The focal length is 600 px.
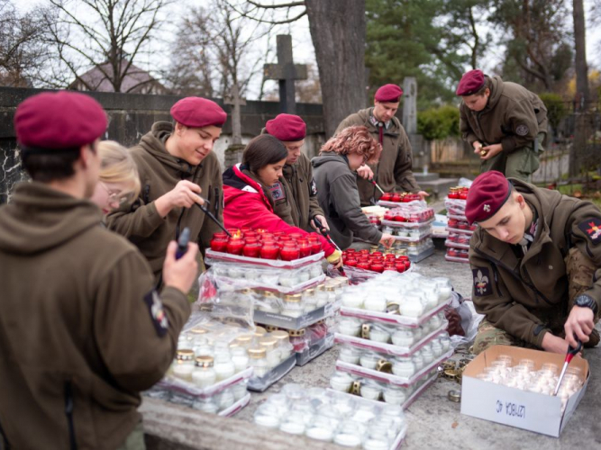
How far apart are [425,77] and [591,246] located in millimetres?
22813

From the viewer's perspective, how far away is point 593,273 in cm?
336

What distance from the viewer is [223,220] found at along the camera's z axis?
160 inches

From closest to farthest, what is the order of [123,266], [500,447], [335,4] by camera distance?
[123,266] < [500,447] < [335,4]

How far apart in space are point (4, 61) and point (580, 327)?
6.79 metres

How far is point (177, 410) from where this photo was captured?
9.06 ft

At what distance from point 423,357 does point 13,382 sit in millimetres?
2060

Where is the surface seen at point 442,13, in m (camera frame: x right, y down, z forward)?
(6.17, -9.16, 25.88)

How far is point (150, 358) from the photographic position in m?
1.83

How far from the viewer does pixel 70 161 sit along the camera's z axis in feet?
5.80

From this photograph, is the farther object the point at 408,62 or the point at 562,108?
the point at 408,62

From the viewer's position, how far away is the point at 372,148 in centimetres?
565

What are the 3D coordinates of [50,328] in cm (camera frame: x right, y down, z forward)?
(-74, 31, 177)

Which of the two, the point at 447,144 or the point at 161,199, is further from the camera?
the point at 447,144

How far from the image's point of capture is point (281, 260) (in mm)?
3477

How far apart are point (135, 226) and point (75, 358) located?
1.62 metres

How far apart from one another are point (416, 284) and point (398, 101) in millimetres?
3835

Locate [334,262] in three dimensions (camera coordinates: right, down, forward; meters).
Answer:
(0.26, 0.28, 4.50)

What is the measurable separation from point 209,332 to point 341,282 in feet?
3.38

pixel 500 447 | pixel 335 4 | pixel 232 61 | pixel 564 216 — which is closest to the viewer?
pixel 500 447

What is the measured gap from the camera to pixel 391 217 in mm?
6512

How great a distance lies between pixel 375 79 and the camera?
79.5 ft

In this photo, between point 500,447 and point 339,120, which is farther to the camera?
point 339,120
